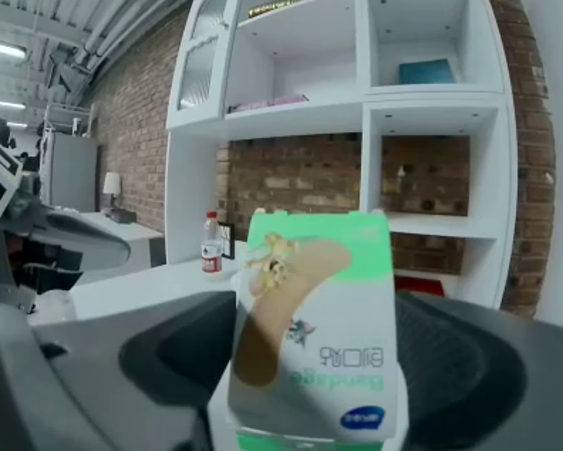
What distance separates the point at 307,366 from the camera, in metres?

~0.078 metres

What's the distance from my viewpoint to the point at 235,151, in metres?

~0.963 metres

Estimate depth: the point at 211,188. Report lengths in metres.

~0.937 metres

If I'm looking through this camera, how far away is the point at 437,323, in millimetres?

~57 millimetres

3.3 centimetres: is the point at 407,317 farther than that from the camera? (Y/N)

Y

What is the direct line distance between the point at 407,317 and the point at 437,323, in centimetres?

~1.8 centimetres

